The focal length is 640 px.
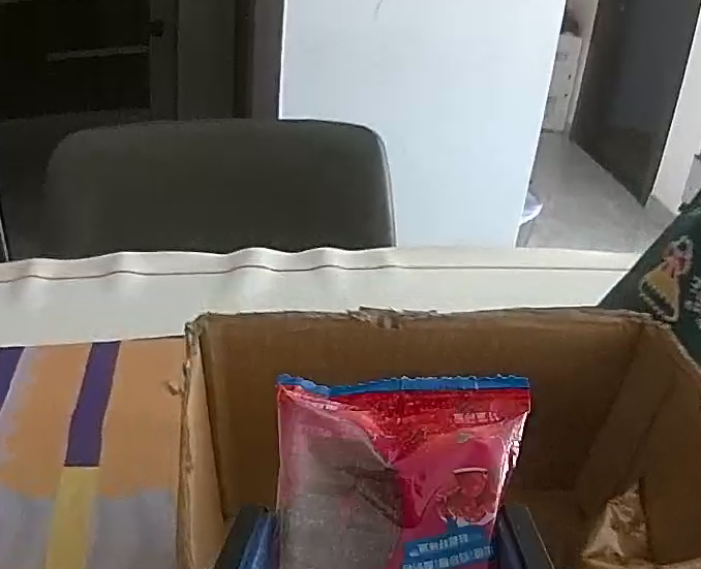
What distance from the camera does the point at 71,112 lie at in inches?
119.64

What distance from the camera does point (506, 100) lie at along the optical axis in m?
1.375

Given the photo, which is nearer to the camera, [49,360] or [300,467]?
[300,467]

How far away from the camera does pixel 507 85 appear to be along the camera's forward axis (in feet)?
4.445

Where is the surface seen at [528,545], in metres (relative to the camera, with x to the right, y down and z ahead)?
(0.030, 0.043, 0.096)

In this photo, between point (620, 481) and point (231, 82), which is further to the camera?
point (231, 82)

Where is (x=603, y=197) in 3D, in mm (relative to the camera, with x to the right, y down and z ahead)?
(1177, -430, 2807)

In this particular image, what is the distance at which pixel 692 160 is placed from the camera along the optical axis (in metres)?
2.370

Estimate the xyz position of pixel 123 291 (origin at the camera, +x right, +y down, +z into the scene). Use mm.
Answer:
(-210, 3, 563)

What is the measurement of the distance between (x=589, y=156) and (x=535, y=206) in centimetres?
157.9

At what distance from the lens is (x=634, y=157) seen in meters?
3.013

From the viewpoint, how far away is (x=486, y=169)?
146.8 centimetres

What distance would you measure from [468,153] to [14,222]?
5.450 ft

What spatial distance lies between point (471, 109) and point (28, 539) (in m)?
1.273

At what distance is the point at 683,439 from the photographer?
0.275 metres

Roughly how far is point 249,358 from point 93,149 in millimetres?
434

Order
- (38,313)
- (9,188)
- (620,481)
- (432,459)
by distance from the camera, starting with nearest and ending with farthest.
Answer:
(432,459), (620,481), (38,313), (9,188)

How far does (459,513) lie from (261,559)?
0.037 m

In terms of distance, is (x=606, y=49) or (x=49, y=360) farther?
(x=606, y=49)

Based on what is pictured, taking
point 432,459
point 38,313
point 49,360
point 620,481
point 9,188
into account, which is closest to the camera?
point 432,459

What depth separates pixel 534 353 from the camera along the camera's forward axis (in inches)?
12.06

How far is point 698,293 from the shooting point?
355mm

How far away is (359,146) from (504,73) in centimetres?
82.1
